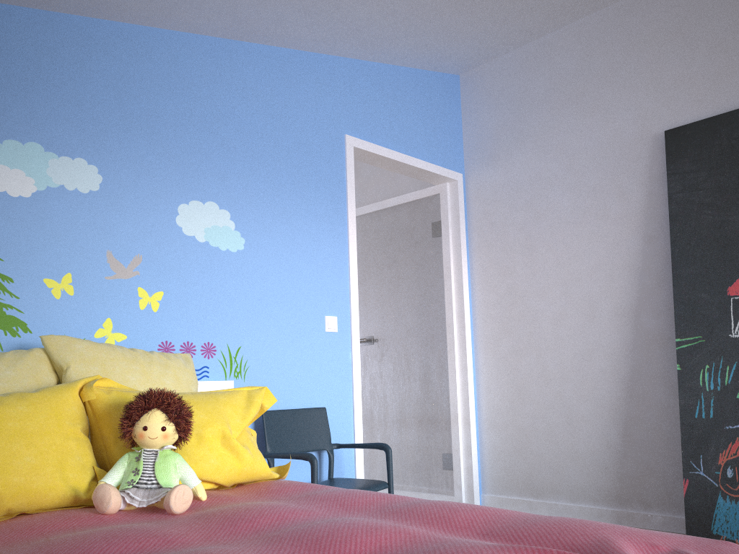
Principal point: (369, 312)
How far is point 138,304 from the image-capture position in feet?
8.38

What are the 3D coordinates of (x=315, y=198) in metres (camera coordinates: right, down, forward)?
(-0.28, -0.58, 3.27)

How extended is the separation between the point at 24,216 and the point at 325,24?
164 centimetres

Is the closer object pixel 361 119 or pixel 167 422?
pixel 167 422

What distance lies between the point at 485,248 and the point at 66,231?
2.52 metres

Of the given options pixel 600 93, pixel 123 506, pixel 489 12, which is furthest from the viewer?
pixel 600 93

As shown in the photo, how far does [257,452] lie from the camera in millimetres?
2034

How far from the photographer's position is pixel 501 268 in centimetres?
397

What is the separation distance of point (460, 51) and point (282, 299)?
1.94 metres

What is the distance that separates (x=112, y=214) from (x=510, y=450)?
2.59 meters

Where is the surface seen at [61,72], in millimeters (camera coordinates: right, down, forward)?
(-1175, -915, 2438)

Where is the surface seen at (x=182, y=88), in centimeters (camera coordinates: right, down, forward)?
(-82, -98, 280)

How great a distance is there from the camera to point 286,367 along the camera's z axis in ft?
9.95

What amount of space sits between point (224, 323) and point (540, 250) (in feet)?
6.42

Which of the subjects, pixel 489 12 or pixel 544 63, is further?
pixel 544 63

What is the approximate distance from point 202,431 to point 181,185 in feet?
4.20

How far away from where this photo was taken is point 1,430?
61.9 inches

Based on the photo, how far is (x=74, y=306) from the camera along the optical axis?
2.38m

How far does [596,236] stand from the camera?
11.6 feet

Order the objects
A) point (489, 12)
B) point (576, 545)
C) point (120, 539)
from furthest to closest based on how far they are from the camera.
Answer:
point (489, 12)
point (120, 539)
point (576, 545)

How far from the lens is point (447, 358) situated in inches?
161

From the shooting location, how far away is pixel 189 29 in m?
2.82

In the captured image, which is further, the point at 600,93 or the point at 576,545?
the point at 600,93
